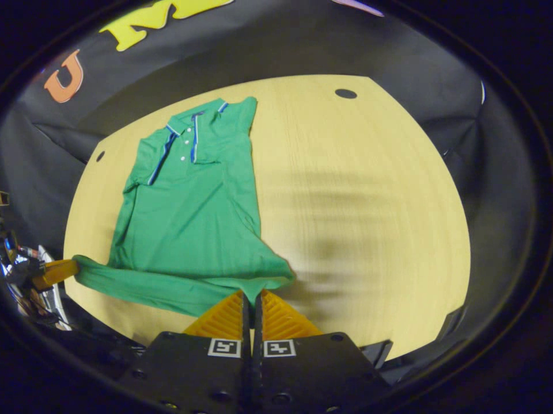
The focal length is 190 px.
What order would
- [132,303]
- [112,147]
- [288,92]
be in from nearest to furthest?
[132,303] < [288,92] < [112,147]

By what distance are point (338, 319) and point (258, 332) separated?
15.4 cm

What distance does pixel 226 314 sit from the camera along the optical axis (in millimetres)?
93

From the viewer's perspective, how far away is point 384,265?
0.200 metres

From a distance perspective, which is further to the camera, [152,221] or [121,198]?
[121,198]

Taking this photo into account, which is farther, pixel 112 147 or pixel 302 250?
pixel 112 147

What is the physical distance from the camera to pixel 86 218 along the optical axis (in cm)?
32.9

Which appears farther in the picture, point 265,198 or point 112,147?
point 112,147

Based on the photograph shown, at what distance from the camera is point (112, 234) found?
11.15 inches

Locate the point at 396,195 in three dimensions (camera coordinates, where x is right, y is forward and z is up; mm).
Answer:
(175, 237, 24)

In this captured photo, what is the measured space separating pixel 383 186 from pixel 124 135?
75.5 cm

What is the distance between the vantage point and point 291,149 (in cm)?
29.6

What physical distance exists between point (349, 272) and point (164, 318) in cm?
27.3

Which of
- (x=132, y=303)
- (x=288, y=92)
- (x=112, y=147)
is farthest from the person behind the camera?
(x=112, y=147)

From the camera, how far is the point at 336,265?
211 mm

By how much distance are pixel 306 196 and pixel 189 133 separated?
0.983 ft

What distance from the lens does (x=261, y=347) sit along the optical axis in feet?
0.191

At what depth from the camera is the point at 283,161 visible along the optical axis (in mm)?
287

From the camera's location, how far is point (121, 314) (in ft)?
0.658

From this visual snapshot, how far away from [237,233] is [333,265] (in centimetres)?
13.1

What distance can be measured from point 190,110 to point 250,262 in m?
0.458

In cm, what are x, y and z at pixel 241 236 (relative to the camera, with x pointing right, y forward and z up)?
(-4.5, 24.1, -4.2)

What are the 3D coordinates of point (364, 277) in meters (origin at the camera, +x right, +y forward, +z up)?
(0.110, 0.199, -0.092)
